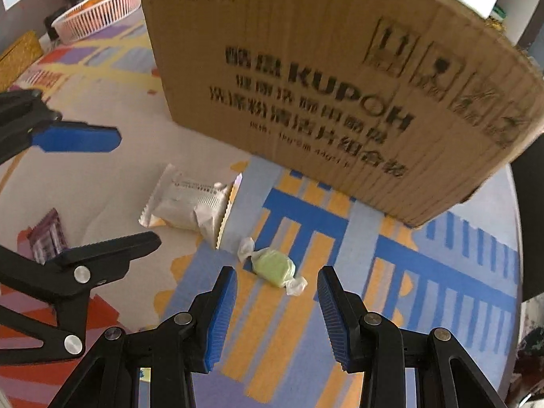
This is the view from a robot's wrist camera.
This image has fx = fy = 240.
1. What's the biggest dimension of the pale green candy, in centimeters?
approximately 2.9 cm
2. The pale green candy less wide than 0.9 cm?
no
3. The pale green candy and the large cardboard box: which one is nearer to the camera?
the large cardboard box
